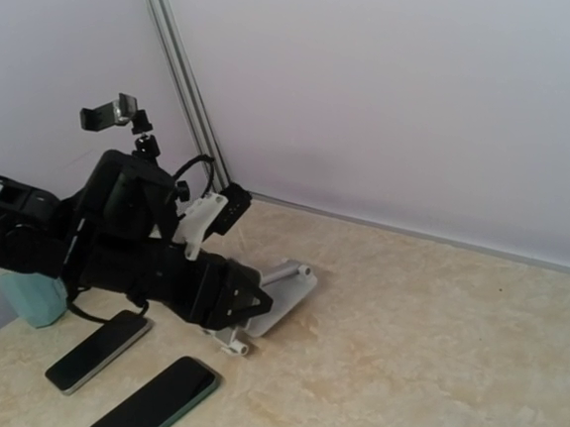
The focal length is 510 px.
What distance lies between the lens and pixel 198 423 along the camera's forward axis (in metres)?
0.48

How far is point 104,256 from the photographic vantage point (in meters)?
0.43

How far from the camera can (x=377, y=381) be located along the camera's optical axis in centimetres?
47.4

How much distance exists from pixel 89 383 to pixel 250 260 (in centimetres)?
28.6

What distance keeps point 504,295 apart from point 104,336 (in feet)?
1.65

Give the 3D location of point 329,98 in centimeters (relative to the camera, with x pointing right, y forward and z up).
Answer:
(6.5, 72.4, 16.7)

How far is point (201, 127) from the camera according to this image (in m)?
1.00

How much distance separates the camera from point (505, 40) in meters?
0.49

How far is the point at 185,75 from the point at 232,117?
5.02 inches

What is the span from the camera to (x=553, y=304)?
1.622 feet

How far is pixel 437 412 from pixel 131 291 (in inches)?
11.82

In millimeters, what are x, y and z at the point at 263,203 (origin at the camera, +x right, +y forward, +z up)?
(-39, 906, 18)

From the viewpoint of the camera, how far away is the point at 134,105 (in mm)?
564

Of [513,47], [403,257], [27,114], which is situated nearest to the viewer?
[513,47]

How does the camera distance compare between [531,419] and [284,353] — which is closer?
[531,419]

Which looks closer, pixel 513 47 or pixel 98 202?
pixel 98 202

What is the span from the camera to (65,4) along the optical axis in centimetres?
78.1

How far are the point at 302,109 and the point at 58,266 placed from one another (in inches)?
18.68

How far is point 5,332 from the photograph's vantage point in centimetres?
73.5

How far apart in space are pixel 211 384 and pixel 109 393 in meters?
0.14

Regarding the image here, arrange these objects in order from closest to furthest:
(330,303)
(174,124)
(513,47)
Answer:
1. (513,47)
2. (330,303)
3. (174,124)

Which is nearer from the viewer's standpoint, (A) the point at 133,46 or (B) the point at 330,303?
(B) the point at 330,303

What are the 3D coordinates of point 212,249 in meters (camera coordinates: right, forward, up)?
(-0.116, 0.803, -0.057)
